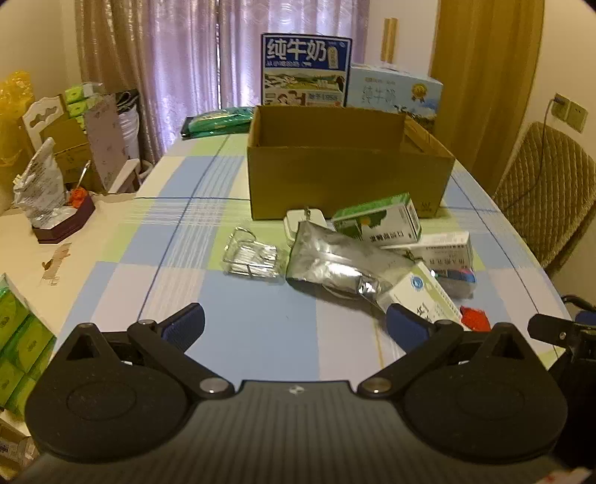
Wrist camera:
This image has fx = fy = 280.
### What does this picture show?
It shows a robot's black gripper arms facing a checked table with a cardboard box and an assortment of small packages on it.

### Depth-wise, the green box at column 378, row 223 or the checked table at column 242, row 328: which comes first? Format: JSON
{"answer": "checked table"}

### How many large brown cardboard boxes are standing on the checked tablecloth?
There is one large brown cardboard box on the checked tablecloth.

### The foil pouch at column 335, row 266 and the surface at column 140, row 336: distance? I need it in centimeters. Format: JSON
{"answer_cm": 26.1}

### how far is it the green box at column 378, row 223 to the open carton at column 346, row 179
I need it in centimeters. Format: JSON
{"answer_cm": 9.6}

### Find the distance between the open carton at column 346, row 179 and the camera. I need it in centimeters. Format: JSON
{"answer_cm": 40.7}

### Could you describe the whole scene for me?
A table with a pale blue, green and white checked cloth holds a brown cardboard box, with small cartons, a silvery pouch and a metal wire item in front of it. Two black gripper arms reach in from the bottom of the view. Behind the table are shiny curtains and more boxes, and a woven chair stands to the right.

